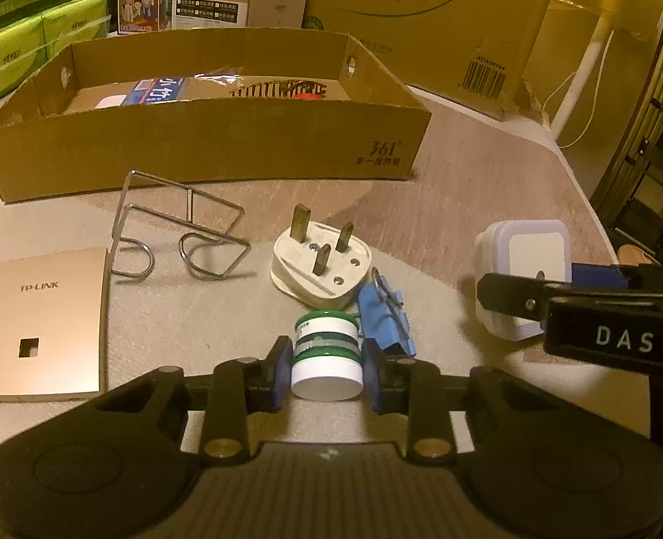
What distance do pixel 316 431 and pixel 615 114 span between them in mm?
1041

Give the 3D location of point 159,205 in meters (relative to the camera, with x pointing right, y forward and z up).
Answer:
(-0.114, 0.216, 0.042)

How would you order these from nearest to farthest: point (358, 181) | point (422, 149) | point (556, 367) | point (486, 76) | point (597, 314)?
point (597, 314), point (556, 367), point (358, 181), point (422, 149), point (486, 76)

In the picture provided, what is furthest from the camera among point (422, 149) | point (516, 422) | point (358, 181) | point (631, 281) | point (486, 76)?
point (486, 76)

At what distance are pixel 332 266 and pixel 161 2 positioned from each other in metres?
0.550

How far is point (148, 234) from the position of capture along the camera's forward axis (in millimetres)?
199

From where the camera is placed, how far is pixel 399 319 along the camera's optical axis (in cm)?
17.7

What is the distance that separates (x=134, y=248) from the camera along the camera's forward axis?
0.191 m

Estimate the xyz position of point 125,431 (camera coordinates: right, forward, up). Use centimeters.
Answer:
(-4.2, 5.9, -3.3)

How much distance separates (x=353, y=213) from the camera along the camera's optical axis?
247mm

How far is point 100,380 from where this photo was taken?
13.3cm

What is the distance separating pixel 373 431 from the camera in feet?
0.504

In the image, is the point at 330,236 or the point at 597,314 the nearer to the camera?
the point at 597,314

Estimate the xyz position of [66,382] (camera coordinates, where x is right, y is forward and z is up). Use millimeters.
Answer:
(-121, 124, -53)

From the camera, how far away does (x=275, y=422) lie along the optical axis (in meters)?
0.148

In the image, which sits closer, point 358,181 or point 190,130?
point 190,130

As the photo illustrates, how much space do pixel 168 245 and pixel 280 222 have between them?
0.073m

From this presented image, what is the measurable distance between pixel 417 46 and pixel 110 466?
0.516 metres

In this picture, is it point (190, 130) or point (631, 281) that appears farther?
point (190, 130)

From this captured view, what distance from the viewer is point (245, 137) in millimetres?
216

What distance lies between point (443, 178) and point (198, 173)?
0.207m

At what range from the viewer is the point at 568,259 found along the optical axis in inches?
7.10

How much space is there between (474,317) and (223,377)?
6.50 inches
